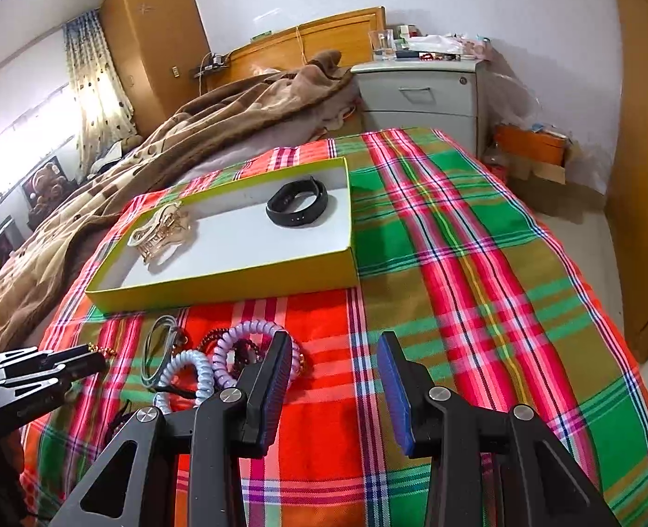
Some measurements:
1. Which of the spot at <141, 95> or the spot at <311, 415> is the shorter distance from the camera?
the spot at <311, 415>
2. Measured from the camera, is the spot at <244, 325> farther than the spot at <144, 116>?
no
3. Is the spot at <256, 67> in front of the spot at <321, 298>, as seen from the camera?
no
4. From the camera, how far is the spot at <297, 301>?
~19.6 centimeters
5. How far is the spot at <321, 298> to the spot at <256, 67>?
~181.0 centimeters
